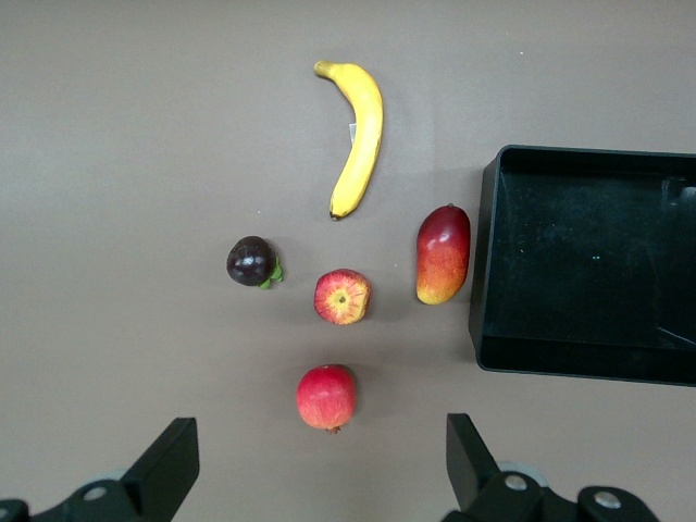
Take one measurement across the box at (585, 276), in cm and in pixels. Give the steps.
Actual span ≈ 23.7 cm
Edge pixels: (581, 375), (592, 151)
Span in pixels = √((592 - 581)² + (375 - 151)²) = 224 px
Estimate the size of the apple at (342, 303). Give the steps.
Actual span ≈ 6.6 cm
Edge pixels: (342, 269), (342, 324)
Span in pixels = 324 - 269 = 55 px
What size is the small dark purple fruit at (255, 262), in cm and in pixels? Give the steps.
Actual span ≈ 6.2 cm
Edge pixels: (227, 262), (278, 262)
Span in pixels = 278 - 227 = 51 px
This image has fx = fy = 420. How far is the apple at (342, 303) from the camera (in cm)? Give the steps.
Depth = focal length × actual span / span in pixels = 420 × 6.6 / 55 = 50.4 cm
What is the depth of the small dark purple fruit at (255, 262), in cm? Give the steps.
Depth = focal length × actual span / span in pixels = 420 × 6.2 / 51 = 51.1 cm
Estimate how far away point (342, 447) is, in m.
0.590
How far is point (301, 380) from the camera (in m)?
0.540
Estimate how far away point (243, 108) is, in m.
0.532
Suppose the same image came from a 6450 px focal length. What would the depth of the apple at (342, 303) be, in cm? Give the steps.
Depth = focal length × actual span / span in pixels = 6450 × 6.6 / 55 = 774.0 cm
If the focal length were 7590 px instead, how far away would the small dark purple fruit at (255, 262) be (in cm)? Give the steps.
Depth = focal length × actual span / span in pixels = 7590 × 6.2 / 51 = 922.7 cm
